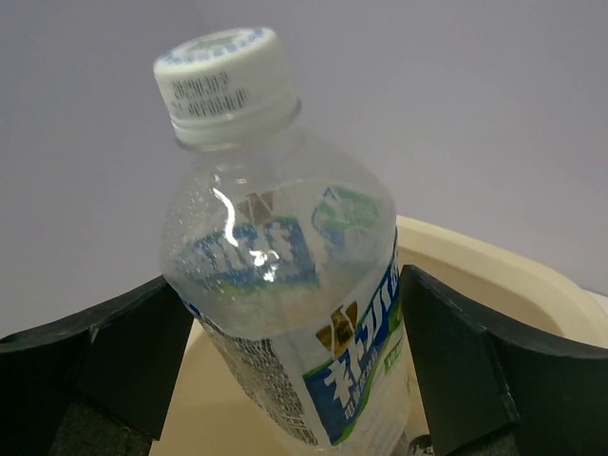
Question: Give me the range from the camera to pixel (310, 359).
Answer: 4.3in.

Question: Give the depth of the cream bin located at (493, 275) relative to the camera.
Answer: 6.8in.

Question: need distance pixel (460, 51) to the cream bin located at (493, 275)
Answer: 8.1in.

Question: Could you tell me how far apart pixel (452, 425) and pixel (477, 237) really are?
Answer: 15.7in.

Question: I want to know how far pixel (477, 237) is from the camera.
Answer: 17.8in.

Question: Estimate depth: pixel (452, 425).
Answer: 3.7in.

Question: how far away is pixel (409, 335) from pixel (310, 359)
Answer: 1.7in.

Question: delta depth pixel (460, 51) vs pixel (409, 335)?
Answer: 6.3in.

